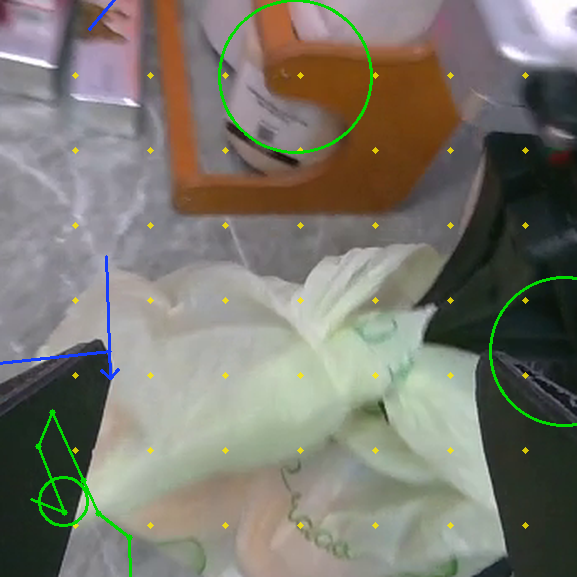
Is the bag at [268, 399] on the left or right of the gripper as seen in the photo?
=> left
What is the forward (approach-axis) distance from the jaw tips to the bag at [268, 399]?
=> 45 millimetres
